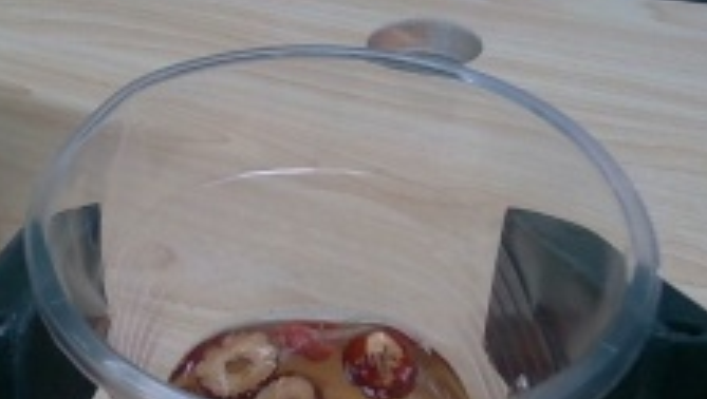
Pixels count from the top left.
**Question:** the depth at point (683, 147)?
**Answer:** approx. 26.1 centimetres

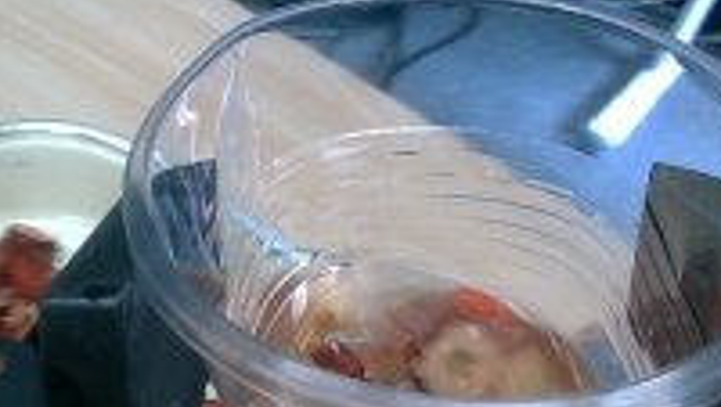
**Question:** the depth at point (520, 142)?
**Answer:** approx. 13.7 centimetres

